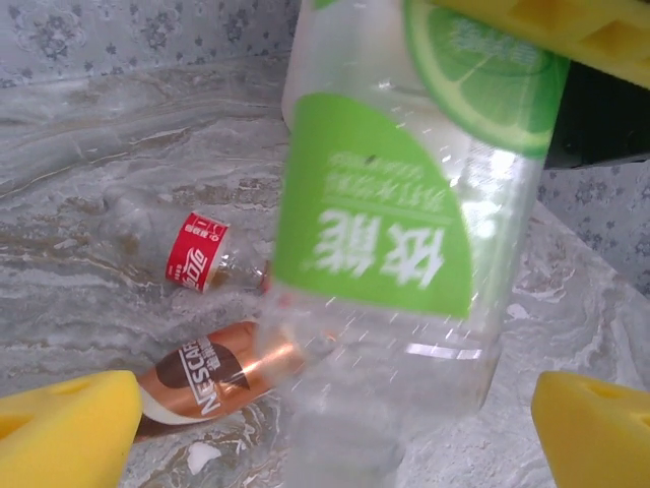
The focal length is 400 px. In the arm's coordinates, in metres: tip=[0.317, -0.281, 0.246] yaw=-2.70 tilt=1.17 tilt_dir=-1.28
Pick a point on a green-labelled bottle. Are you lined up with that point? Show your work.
Green-labelled bottle: pixel (396, 234)
Going straight down, the gripper lands at: (335, 394)
Gap right in the image ≈ 0.001 m
Gap up in the image ≈ 0.021 m
Image right, in the arm's axes = (cos(yaw), sin(yaw)) = (cos(-2.70), sin(-2.70)) = (-0.904, -0.427)
Image up, in the arm's axes = (-sin(yaw), cos(yaw)) = (0.427, -0.904)
Move = gap right · image right + gap up · image up = 0.001 · (-0.904, -0.427) + 0.021 · (0.427, -0.904) = (0.008, -0.019) m
New position = tip + move = (0.317, -0.281) + (0.008, -0.019) = (0.325, -0.300) m
Length of the move = √(0.008² + (-0.019)²) = 0.021 m
Lined up (within 0.02 m)? 0.021 ≥ 0.02, so no
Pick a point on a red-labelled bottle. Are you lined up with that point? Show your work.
Red-labelled bottle: pixel (194, 255)
Going straight down, the gripper lands at: (335, 394)
Gap right in the image ≈ -0.055 m
Gap up in the image ≈ 0.153 m
Image right, in the arm's axes = (cos(yaw), sin(yaw)) = (cos(-2.70), sin(-2.70)) = (-0.904, -0.427)
Image up, in the arm's axes = (-sin(yaw), cos(yaw)) = (0.427, -0.904)
Move = gap right · image right + gap up · image up = -0.055 · (-0.904, -0.427) + 0.153 · (0.427, -0.904) = (0.115, -0.115) m
New position = tip + move = (0.317, -0.281) + (0.115, -0.115) = (0.432, -0.396) m
Length of the move = √(0.115² + (-0.115)²) = 0.163 m
Lined up (within 0.02 m)? 0.163 ≥ 0.02, so no
